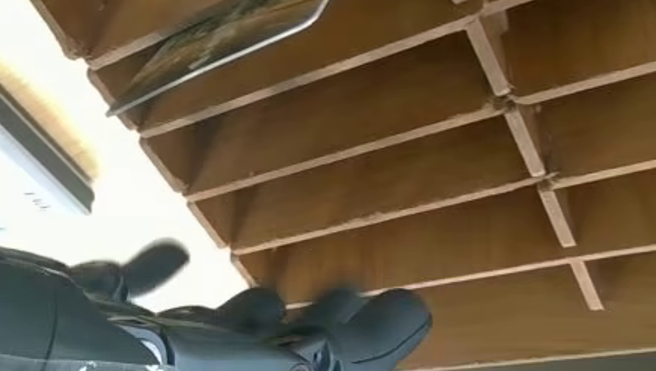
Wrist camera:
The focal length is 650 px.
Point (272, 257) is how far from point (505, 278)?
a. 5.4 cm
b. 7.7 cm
b
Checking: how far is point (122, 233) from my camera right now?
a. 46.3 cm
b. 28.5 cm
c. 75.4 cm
a
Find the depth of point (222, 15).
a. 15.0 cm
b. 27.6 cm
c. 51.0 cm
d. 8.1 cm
a
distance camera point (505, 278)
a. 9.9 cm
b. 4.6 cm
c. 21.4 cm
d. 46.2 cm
c
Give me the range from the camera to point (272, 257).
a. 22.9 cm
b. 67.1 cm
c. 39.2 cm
a
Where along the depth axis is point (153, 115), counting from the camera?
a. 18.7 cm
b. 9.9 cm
a
